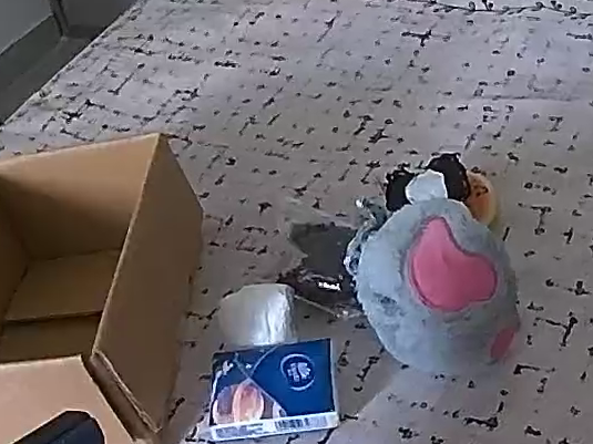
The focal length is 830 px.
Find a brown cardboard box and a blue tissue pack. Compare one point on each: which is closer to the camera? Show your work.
Brown cardboard box: pixel (50, 291), depth: about 57.7 cm
Blue tissue pack: pixel (272, 391), depth: about 45.2 cm
Depths: 45.2 < 57.7
Closer: blue tissue pack
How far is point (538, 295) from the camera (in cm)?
50.4
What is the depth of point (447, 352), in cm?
43.4
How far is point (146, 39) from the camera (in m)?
0.85
